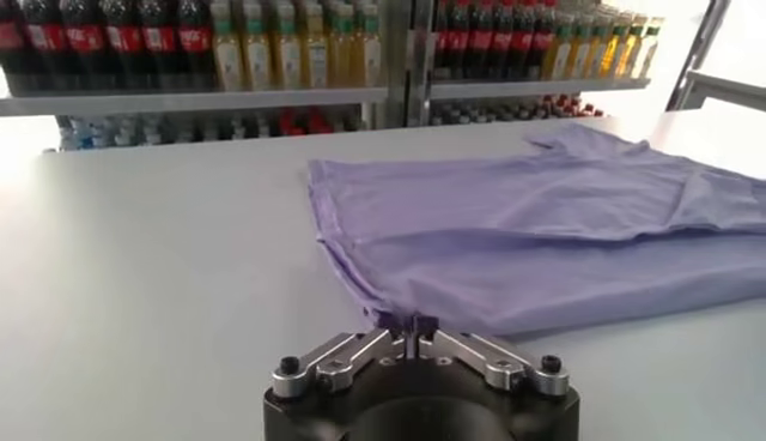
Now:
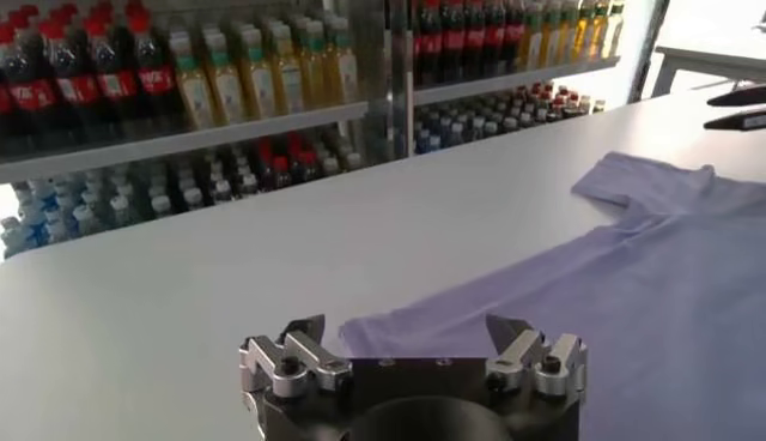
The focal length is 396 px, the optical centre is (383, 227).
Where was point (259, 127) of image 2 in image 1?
[282, 97]
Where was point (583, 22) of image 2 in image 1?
[614, 39]
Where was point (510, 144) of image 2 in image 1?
[502, 129]
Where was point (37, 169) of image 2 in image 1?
[80, 106]
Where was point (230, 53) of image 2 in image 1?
[265, 24]
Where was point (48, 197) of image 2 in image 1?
[86, 138]
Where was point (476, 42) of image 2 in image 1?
[502, 45]
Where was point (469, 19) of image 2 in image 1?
[498, 22]
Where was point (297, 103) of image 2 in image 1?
[321, 80]
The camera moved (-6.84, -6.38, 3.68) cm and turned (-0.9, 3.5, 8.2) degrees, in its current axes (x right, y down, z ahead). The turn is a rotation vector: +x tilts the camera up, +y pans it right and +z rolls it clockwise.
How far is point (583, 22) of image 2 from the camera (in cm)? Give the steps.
In image 1: (614, 39)
Lens distortion: small
Corrected for the turn = (614, 39) rotated by (0.9, -3.5, -8.2) degrees = (556, 9)
Disparity in x = 556 - 583 = -27 px
Pixels from centre = 556 - 383 = 173 px
Depth = (focal length * move right - pixels from centre * move ahead) / disparity = (396 * (-6.84) - 173 * 3.68) / (-27) = (-2708.64 - 636.64) / (-27) = -3345.28 / (-27) = 123.9 cm
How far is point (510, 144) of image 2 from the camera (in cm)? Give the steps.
In image 1: (502, 129)
Lens distortion: small
Corrected for the turn = (502, 129) rotated by (0.9, -3.5, -8.2) degrees = (461, 110)
Disparity in x = 461 - 510 = -49 px
Pixels from centre = 461 - 383 = 78 px
Depth = (focal length * move right - pixels from centre * move ahead) / disparity = (396 * (-6.84) - 78 * 3.68) / (-49) = (-2708.64 - 287.04) / (-49) = -2995.68 / (-49) = 61.1 cm
